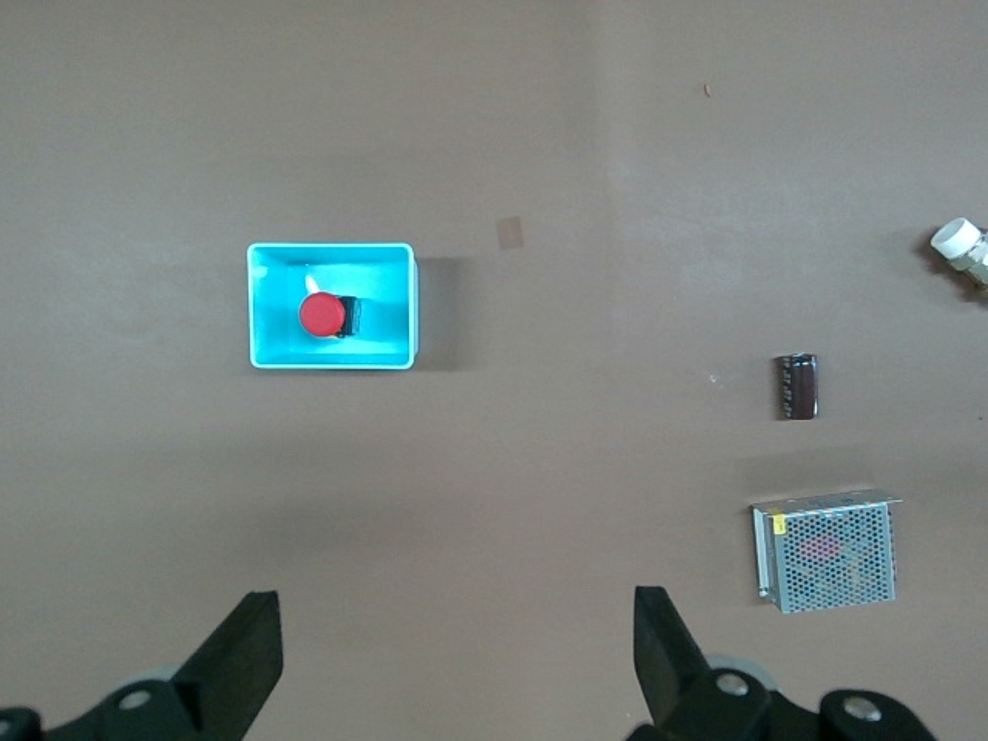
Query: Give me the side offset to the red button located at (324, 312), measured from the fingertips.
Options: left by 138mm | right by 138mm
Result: left by 138mm
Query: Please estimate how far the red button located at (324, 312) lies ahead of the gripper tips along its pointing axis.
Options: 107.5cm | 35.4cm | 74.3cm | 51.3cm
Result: 35.4cm
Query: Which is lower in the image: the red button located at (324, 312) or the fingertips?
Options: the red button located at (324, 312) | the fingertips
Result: the fingertips
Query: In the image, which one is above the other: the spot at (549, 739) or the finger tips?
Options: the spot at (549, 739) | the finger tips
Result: the finger tips
